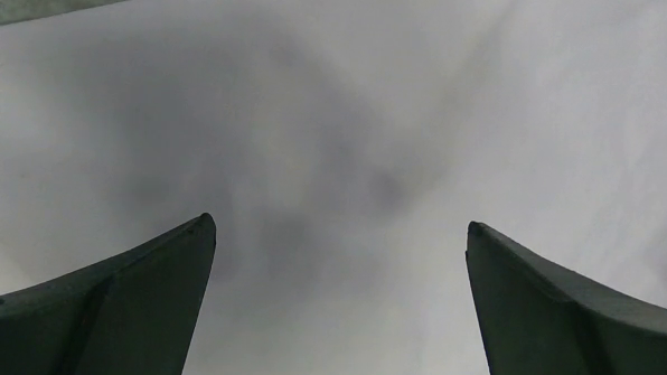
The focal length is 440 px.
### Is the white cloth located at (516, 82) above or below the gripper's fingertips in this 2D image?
Above.

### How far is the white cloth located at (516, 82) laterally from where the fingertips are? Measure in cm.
8.2cm to the right.

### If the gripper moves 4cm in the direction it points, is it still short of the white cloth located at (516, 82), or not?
Yes.

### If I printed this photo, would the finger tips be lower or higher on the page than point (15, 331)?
Higher.

